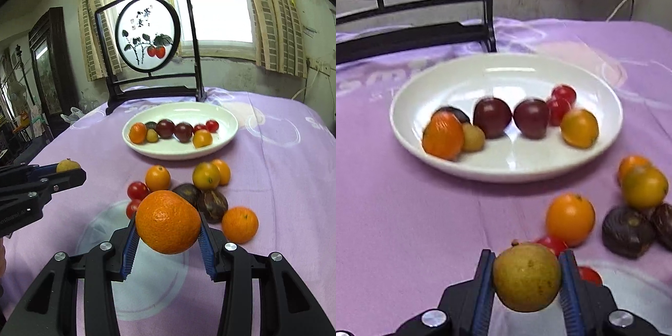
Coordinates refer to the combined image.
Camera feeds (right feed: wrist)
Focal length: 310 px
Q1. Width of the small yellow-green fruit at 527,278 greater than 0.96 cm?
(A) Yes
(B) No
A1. A

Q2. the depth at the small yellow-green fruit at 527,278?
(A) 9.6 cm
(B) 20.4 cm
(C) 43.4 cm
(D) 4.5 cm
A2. A

